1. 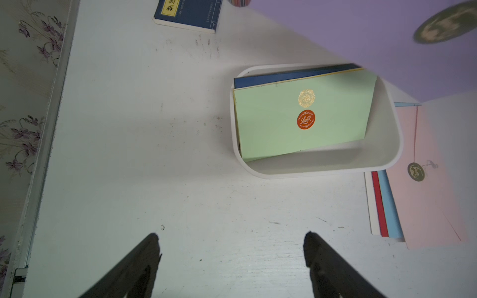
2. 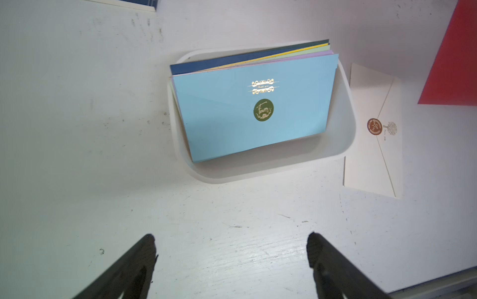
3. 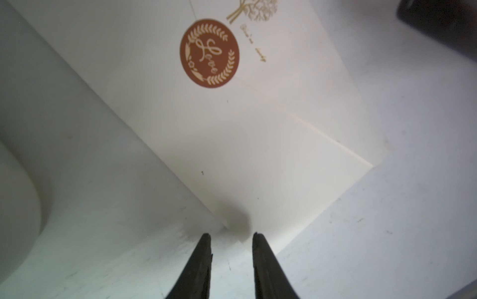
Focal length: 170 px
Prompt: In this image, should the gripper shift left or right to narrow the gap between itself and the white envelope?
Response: Right

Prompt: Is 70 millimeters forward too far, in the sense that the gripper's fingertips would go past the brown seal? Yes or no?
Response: Yes

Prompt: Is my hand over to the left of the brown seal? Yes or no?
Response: No

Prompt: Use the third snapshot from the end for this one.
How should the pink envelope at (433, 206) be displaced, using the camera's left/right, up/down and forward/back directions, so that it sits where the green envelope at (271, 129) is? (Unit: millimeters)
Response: Left: 274 millimeters, then up: 118 millimeters, then back: 22 millimeters

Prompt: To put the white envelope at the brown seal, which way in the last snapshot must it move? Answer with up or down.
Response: Up

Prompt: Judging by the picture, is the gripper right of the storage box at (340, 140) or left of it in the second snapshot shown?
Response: Left

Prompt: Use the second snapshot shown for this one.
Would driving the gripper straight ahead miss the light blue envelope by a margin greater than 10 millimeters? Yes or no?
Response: Yes

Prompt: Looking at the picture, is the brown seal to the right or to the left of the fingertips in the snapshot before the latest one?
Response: Right

